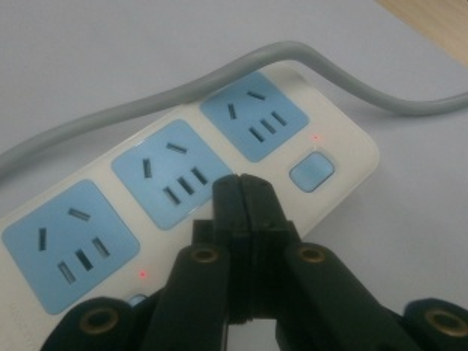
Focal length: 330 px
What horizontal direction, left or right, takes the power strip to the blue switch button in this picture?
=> right
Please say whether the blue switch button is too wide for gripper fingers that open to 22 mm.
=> no
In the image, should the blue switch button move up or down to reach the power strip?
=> down
